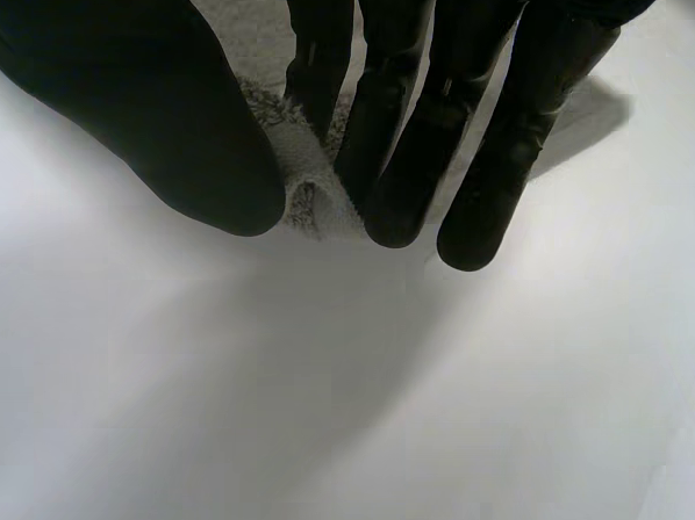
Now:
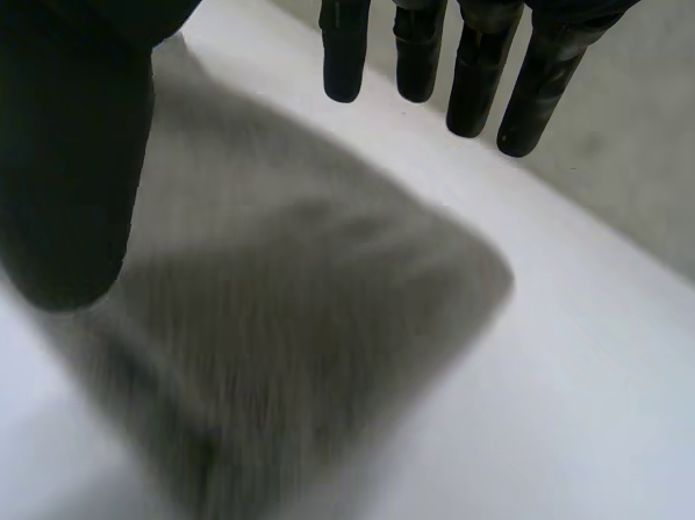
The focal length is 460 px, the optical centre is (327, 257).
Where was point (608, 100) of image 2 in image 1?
out of view
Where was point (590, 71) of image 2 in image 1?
out of view
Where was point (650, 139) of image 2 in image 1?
out of view
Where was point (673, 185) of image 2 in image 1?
out of view
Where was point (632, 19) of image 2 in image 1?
out of view
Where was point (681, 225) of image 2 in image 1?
out of view
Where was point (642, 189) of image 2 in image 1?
out of view
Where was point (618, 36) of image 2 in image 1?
out of view
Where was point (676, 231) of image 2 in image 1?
out of view
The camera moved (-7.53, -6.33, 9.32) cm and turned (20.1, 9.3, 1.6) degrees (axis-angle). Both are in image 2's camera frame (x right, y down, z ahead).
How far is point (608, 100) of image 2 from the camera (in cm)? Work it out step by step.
In image 1: out of view, so can't triangulate
Depth ≈ 56.3 cm
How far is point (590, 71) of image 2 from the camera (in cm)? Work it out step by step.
In image 1: out of view, so can't triangulate
Depth ≈ 56.7 cm
